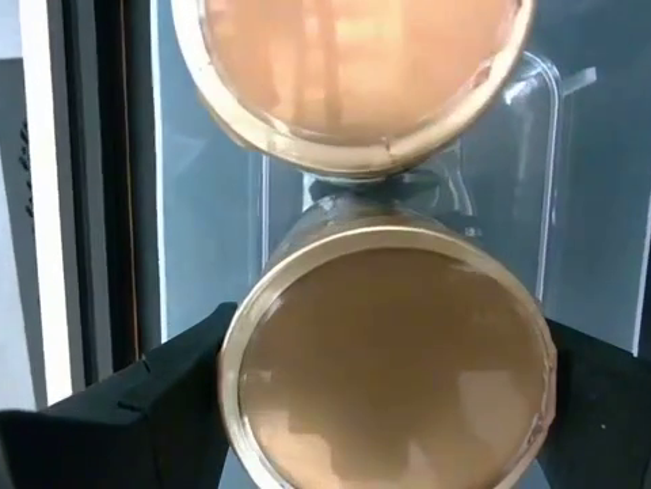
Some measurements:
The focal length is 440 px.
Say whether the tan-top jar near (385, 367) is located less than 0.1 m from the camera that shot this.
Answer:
yep
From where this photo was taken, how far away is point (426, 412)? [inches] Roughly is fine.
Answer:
3 in
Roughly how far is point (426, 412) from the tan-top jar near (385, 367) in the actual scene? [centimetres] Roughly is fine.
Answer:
1 cm
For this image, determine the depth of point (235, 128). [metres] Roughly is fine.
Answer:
0.07 m
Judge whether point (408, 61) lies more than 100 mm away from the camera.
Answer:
nope
